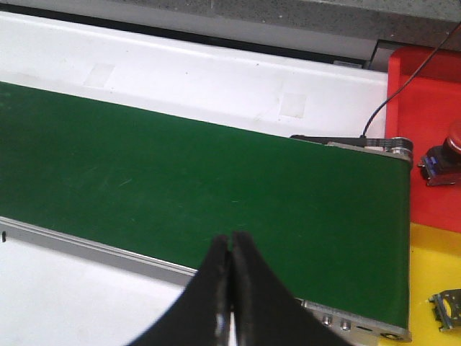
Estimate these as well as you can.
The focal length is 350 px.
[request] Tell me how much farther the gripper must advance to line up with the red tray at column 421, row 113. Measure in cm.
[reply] 34.5 cm
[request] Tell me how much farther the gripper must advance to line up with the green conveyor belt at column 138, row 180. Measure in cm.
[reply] 20.7 cm
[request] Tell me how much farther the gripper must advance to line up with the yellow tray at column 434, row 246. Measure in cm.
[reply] 20.5 cm
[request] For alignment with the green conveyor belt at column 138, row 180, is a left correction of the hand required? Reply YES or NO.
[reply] YES
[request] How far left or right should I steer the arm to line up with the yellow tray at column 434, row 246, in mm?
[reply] 199 mm to the right
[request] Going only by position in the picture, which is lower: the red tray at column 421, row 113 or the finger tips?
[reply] The finger tips
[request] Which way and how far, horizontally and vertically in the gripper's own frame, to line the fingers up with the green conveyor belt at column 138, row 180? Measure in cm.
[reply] 8.8 cm to the left / 6.0 cm down
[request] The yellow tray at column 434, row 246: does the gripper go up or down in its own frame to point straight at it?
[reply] Down
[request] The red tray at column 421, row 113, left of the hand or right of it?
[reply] Right
